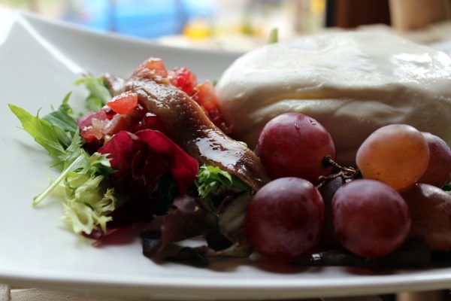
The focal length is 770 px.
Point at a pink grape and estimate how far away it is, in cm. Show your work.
Position in the image: (295, 147)
Edge pixels: (258, 139), (334, 156)
Size in pixels = √((334 − 258)² + (156 − 139)²) = 78 px
Actual size ≈ 2.2 cm
Depth = focal length × actual size ÷ size in pixels = 770 × 2.2 ÷ 78 = 21.7 cm
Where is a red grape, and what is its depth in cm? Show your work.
Position in the image: (285, 218)
Edge pixels: (261, 253), (310, 182)
Size in pixels = √((310 − 261)² + (253 − 182)²) = 86 px
Actual size ≈ 2.2 cm
Depth = focal length × actual size ÷ size in pixels = 770 × 2.2 ÷ 86 = 19.7 cm
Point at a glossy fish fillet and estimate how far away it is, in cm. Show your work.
Position in the image: (195, 128)
Edge pixels: (131, 77), (262, 185)
Size in pixels = √((262 − 131)² + (185 − 77)²) = 170 px
Actual size ≈ 5.2 cm
Depth = focal length × actual size ÷ size in pixels = 770 × 5.2 ÷ 170 = 23.6 cm
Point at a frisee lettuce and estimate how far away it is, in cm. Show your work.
Position in the image: (72, 168)
Edge pixels: (15, 105), (104, 230)
Size in pixels = √((104 − 15)² + (230 − 105)²) = 153 px
Actual size ≈ 4.5 cm
Depth = focal length × actual size ÷ size in pixels = 770 × 4.5 ÷ 153 = 22.6 cm
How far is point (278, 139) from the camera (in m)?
0.217
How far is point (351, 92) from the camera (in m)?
0.243
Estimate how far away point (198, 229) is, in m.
0.207
